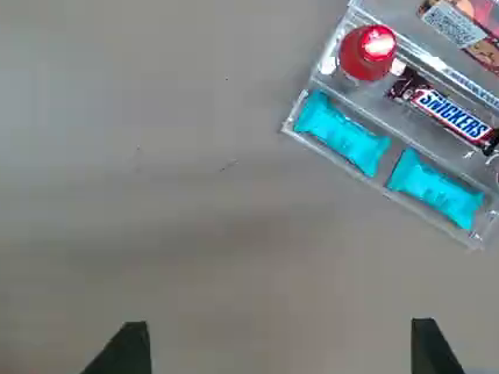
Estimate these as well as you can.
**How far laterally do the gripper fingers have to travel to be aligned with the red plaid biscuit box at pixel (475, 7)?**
0.140 m to the right

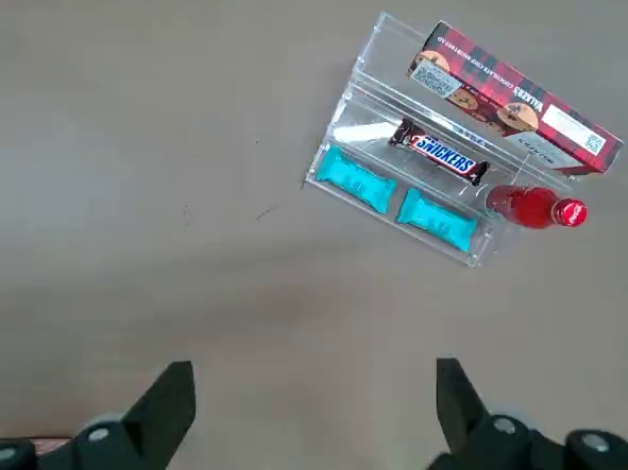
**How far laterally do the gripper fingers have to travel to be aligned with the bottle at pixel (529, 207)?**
0.228 m to the right

